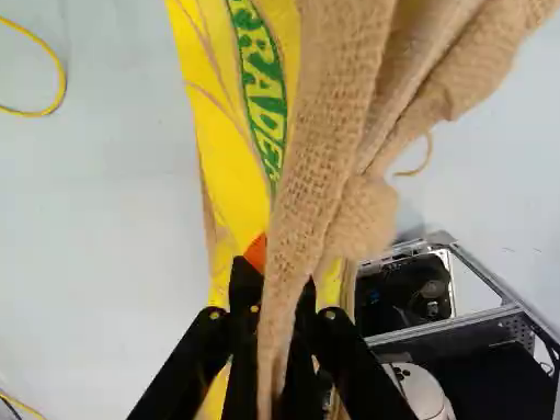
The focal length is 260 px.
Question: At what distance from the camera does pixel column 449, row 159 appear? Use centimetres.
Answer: 65.3 cm

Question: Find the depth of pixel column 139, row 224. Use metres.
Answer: 0.732 m

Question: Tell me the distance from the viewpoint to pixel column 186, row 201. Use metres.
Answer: 0.704 m

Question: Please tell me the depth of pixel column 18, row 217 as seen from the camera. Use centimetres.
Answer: 72.6 cm

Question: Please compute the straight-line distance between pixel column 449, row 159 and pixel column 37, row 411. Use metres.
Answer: 1.841 m

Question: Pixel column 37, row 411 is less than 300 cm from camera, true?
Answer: yep

